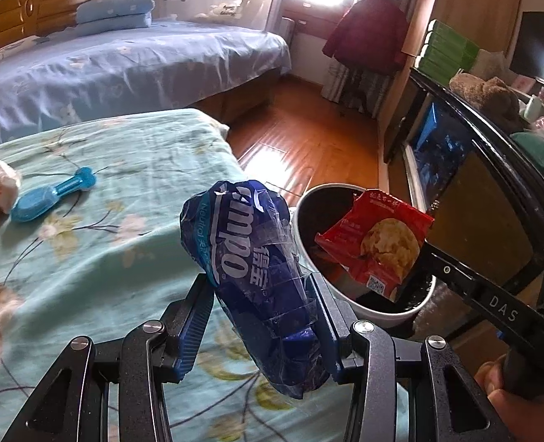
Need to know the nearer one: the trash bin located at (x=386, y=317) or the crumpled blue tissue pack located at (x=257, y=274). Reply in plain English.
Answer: The crumpled blue tissue pack is closer.
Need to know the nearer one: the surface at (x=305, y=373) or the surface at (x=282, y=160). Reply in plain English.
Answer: The surface at (x=305, y=373) is closer.
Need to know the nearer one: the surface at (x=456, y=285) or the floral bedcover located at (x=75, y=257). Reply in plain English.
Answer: The surface at (x=456, y=285) is closer.
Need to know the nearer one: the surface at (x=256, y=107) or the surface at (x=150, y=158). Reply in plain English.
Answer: The surface at (x=150, y=158) is closer.
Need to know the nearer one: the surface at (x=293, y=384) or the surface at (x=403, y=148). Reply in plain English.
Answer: The surface at (x=293, y=384) is closer.
